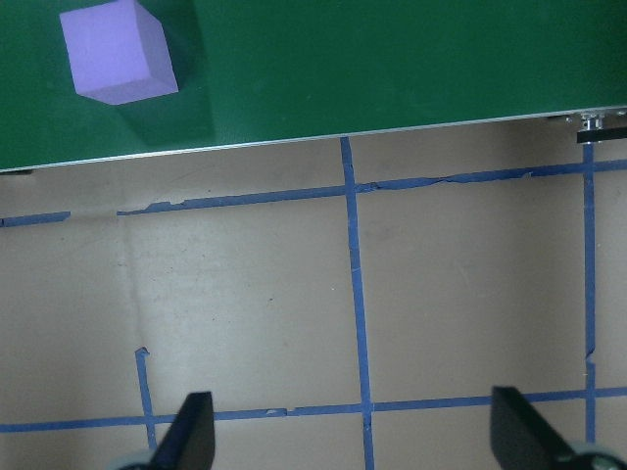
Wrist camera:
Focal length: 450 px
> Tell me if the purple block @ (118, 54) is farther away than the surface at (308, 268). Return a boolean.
False
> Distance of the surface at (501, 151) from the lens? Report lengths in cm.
~45.5 cm
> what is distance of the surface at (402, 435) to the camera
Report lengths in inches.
~19.7 in
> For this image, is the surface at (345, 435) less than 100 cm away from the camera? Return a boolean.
True
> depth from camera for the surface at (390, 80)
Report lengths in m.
~0.383 m
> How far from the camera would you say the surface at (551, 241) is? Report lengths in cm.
~46.5 cm
